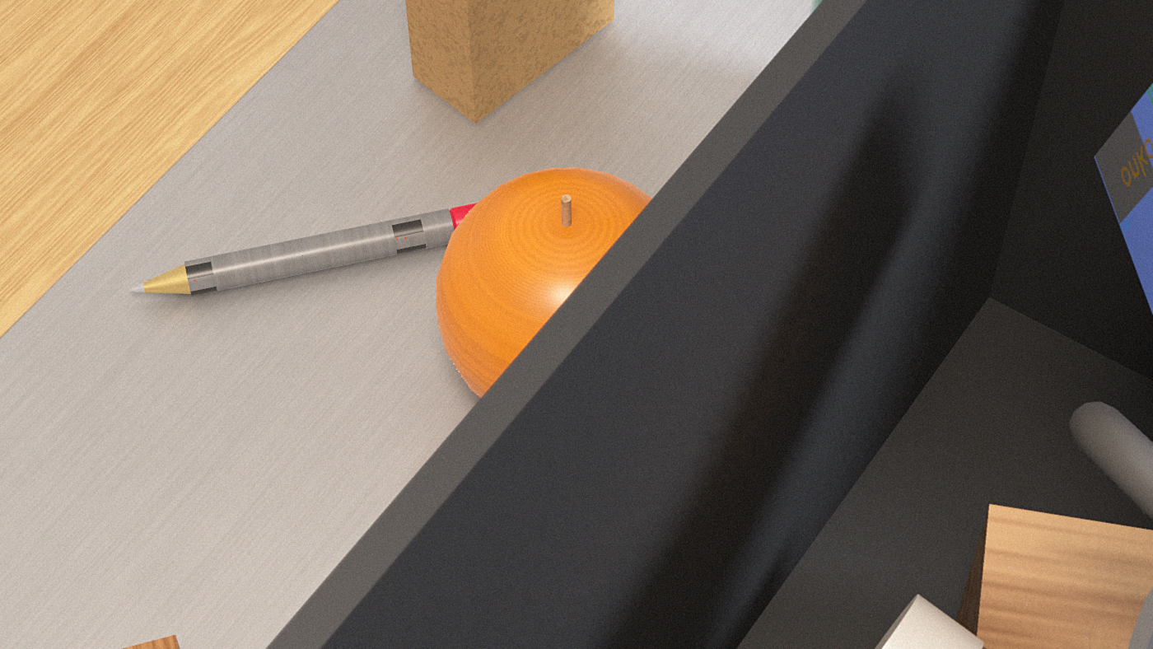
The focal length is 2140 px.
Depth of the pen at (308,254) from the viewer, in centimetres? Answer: 61.4
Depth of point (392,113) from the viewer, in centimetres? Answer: 65.7
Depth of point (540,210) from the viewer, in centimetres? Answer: 55.2
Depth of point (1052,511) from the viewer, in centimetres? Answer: 57.0
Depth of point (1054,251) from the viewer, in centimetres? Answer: 58.1
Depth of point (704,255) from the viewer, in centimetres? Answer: 37.1
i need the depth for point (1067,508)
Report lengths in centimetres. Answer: 57.0
